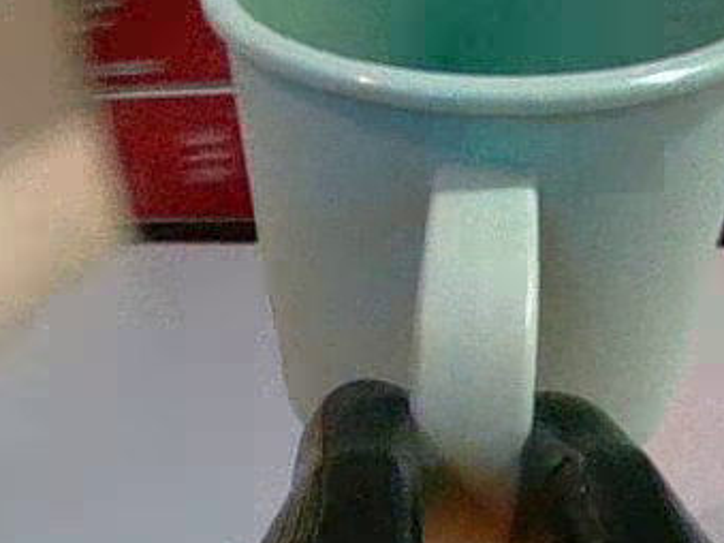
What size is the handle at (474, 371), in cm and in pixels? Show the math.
Actual span: about 3.3 cm
Opposite edges: (469, 485), (485, 171)
Span in the image = sqrt((485 - 469)^2 + (485 - 171)^2) = 314 px
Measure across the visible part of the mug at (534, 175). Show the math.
Actual span: about 6.9 cm
Opposite edges: (233, 67), (717, 241)
Span in the image = sqrt((717 - 233)^2 + (241 - 67)^2) = 514 px
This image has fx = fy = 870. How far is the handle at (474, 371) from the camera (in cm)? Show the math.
Distance = focal length * actual span / span in the image = 870 * 3.3 / 314 = 9.1 cm
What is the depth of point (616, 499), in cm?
7.0
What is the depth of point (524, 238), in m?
0.09
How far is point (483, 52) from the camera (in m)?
0.16
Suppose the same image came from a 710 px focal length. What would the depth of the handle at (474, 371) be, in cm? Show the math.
Distance = focal length * actual span / span in the image = 710 * 3.3 / 314 = 7.5 cm
